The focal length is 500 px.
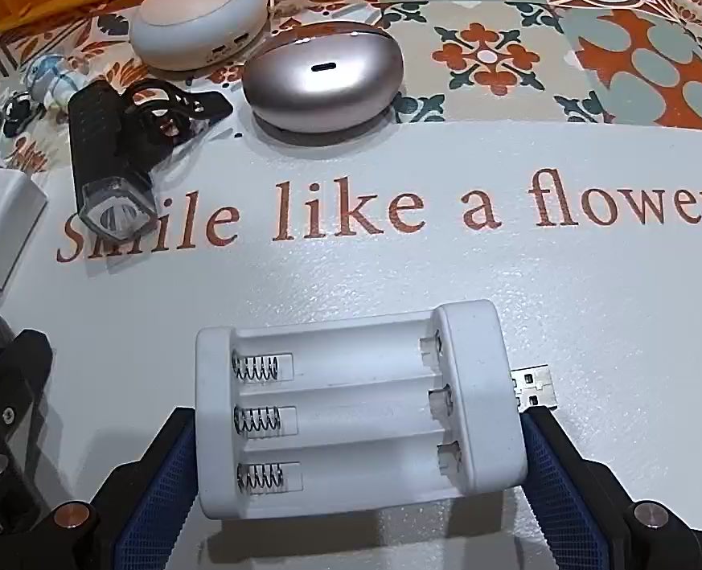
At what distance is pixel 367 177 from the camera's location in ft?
0.592

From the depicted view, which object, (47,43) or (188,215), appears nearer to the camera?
(188,215)

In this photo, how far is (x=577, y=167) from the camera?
176mm

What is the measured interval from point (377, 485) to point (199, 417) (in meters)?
0.043

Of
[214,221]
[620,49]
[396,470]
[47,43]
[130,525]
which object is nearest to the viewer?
[130,525]

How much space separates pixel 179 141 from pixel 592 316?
17.4 cm

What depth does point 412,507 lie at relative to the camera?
5.16 inches

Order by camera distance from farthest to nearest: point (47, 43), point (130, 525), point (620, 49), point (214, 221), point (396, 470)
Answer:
point (47, 43)
point (620, 49)
point (214, 221)
point (396, 470)
point (130, 525)

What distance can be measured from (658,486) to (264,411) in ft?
0.401

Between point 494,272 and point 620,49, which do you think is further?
point 620,49

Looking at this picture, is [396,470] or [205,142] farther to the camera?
[205,142]

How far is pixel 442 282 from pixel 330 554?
92 mm

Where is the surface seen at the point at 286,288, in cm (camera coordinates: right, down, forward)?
(-2.1, 0.1, 16.3)

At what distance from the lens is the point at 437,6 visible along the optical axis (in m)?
0.228

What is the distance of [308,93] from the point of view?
170 millimetres

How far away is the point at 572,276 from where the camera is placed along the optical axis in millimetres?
158

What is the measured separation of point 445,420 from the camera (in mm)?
111

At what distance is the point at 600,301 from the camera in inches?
6.02

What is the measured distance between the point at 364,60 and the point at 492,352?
0.119 m

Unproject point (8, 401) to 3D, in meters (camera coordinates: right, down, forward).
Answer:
(-0.107, 0.036, 0.125)

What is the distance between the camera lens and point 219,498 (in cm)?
9.8

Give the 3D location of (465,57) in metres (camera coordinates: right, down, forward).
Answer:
(0.053, -0.105, 0.208)

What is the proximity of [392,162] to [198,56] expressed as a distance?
10.6 centimetres
